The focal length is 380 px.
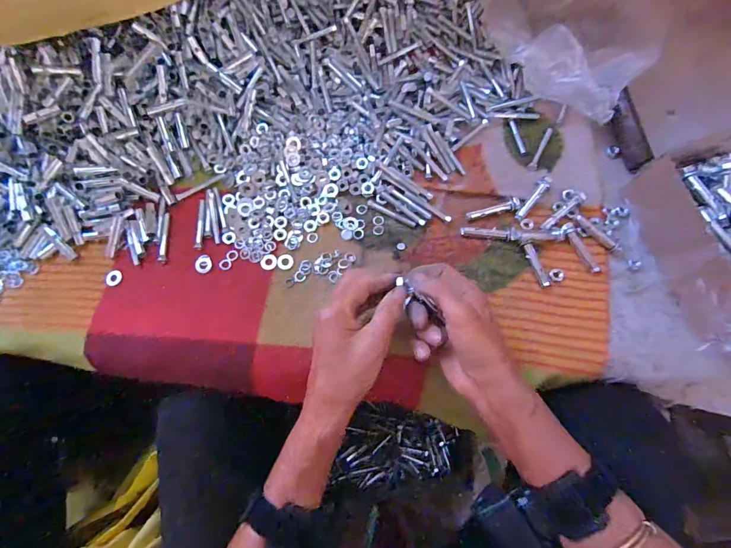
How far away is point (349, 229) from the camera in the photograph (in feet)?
1.346

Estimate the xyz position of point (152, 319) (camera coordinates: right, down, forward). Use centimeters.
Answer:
(-21.5, 4.6, 38.4)

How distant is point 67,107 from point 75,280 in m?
0.188

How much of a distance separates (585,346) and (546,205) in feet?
0.492

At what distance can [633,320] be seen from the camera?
36.8 centimetres

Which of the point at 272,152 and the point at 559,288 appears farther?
the point at 272,152

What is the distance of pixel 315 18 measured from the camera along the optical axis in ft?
1.500

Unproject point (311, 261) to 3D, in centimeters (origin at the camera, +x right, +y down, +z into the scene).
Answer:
(-5.7, -1.3, 40.2)

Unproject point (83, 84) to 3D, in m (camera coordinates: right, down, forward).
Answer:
(-0.307, -0.207, 0.415)

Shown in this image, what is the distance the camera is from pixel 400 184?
1.363 ft

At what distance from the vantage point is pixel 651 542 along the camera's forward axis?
0.253 metres

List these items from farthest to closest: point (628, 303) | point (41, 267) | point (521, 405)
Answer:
point (41, 267) > point (628, 303) > point (521, 405)

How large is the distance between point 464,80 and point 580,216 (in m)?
0.202

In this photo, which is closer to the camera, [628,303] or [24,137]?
[628,303]

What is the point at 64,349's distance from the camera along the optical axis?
15.10 inches

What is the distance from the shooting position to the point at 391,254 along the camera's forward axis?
40.0 cm

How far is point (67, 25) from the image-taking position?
0.395 metres

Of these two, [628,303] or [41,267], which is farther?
[41,267]

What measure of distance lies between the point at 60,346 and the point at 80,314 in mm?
35

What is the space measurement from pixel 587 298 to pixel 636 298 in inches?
1.85

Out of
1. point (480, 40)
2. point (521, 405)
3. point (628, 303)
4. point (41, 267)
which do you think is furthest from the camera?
point (480, 40)

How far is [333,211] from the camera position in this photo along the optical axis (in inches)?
16.38

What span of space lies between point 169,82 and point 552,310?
1.558 ft
